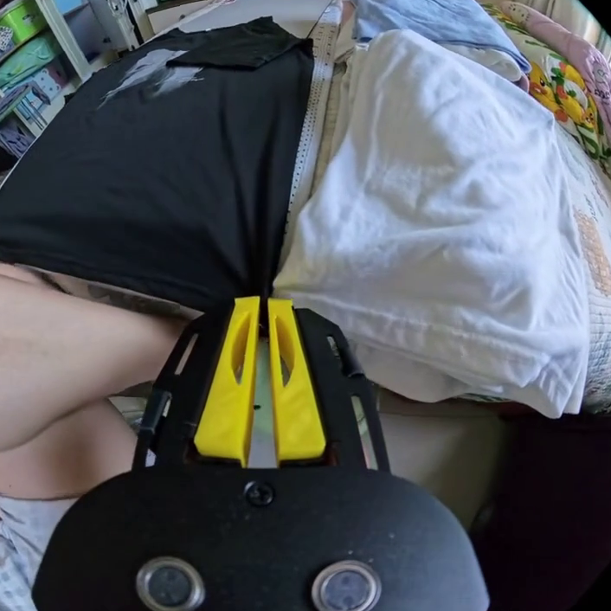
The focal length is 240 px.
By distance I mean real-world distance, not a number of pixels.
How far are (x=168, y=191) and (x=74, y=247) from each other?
0.184 m

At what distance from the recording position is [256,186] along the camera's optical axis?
0.309 meters

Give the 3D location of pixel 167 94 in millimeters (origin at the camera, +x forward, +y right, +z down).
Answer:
(355, -278, -465)

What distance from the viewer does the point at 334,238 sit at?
240 mm

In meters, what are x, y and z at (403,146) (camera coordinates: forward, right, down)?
(0.247, 0.123, -0.185)

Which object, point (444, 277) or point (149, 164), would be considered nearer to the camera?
point (444, 277)

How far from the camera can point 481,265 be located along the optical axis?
19.3 cm

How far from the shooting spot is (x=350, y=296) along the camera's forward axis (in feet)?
0.814

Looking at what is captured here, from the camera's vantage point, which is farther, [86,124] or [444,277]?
[86,124]

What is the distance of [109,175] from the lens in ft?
0.960

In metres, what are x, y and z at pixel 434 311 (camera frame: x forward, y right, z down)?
(0.222, 0.125, 0.005)

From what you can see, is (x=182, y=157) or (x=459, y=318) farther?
(x=182, y=157)

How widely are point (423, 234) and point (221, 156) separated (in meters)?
0.301

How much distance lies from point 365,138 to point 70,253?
0.473m

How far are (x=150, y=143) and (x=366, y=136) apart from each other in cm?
35.8

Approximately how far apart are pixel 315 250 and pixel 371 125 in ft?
0.662

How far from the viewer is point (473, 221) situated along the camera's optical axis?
203mm

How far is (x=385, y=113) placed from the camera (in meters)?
0.258

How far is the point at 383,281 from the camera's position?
233mm

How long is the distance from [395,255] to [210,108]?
1.387ft

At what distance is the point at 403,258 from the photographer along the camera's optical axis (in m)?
0.223
